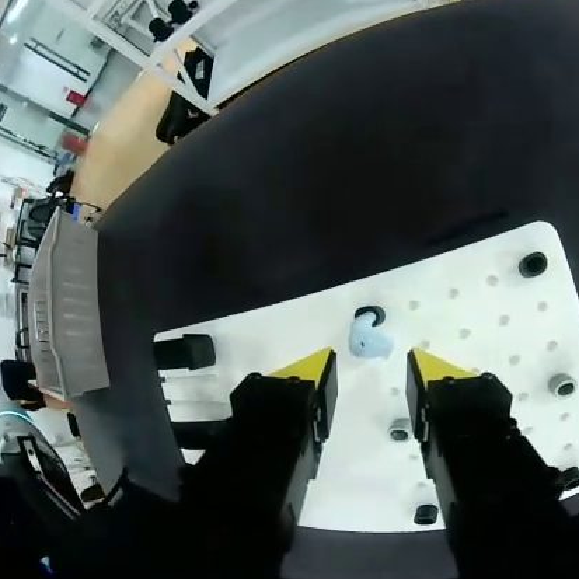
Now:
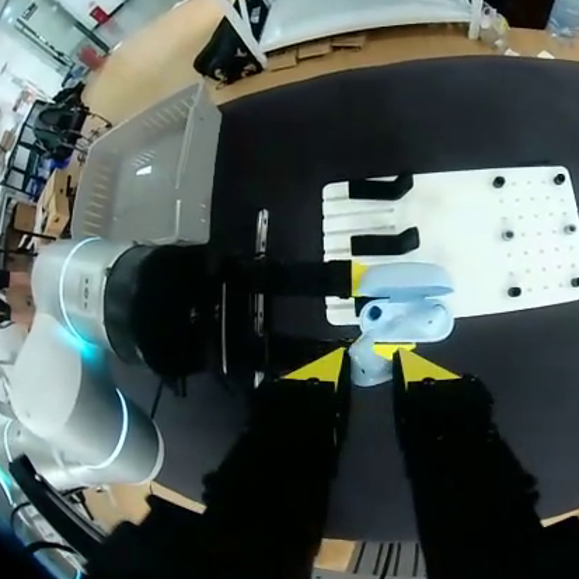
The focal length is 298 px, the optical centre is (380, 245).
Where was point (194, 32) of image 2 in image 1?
[156, 101]
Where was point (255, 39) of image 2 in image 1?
[202, 96]
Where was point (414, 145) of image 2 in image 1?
[235, 252]
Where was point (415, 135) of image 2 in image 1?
[236, 232]
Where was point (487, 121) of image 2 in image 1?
[354, 159]
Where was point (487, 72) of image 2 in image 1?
[357, 58]
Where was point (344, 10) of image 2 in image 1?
[283, 39]
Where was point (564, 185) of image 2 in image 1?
[549, 268]
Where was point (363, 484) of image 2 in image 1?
out of view
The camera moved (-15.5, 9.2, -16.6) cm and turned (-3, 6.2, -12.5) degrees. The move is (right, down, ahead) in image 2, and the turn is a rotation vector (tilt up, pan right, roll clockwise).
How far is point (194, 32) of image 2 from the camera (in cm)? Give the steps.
Match in image 1: (156, 101)
Lens distortion: too large to triangulate
Depth by eye ≈ 162.8 cm
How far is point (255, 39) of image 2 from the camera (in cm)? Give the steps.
Match in image 1: (202, 96)
Lens distortion: too large to triangulate
Depth by eye ≈ 119.9 cm
